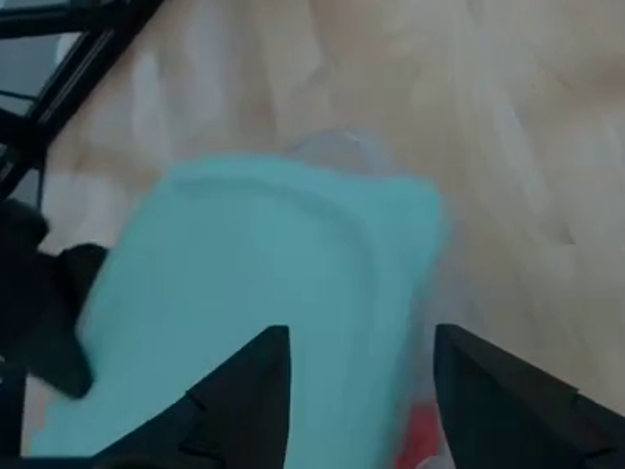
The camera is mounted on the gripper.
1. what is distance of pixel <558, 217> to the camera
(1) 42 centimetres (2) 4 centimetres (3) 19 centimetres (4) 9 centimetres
3
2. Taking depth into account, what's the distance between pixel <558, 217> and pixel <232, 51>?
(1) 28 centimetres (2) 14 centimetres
1
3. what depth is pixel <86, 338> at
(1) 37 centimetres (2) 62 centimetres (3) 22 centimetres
3
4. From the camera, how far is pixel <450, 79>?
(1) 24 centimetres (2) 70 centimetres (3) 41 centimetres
1
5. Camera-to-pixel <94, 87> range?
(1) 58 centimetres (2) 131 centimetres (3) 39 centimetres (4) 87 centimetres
1
